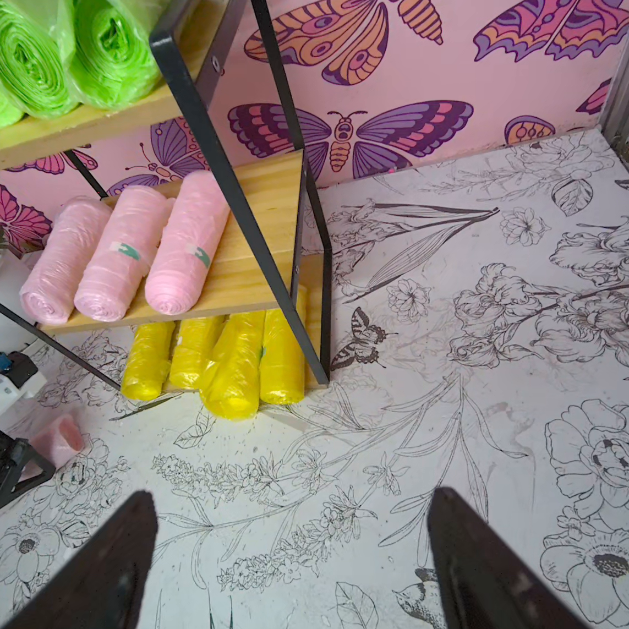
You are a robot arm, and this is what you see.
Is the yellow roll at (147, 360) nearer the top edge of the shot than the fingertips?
yes
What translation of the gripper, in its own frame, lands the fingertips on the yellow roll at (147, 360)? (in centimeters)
left by 19.1 cm, down by 19.5 cm and forward by 34.0 cm
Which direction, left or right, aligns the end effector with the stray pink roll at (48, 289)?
left
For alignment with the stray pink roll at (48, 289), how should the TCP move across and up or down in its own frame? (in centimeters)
left by 23.8 cm and down by 6.4 cm
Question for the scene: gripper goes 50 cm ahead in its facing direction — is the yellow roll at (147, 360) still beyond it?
no
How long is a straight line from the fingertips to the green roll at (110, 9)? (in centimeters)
21.5 cm
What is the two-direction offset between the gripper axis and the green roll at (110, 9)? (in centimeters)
left by 8.7 cm and up by 12.5 cm
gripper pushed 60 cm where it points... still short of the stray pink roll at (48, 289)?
no
